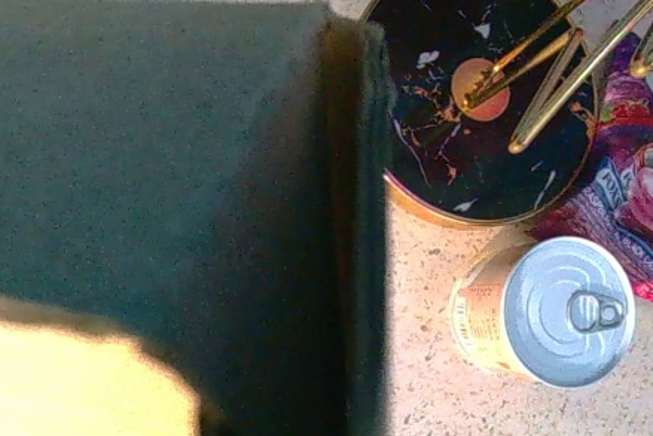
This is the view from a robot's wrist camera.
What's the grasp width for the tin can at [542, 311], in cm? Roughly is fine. about 7 centimeters
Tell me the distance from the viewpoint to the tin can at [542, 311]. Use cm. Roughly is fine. about 28 centimeters
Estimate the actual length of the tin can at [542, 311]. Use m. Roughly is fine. about 0.09 meters
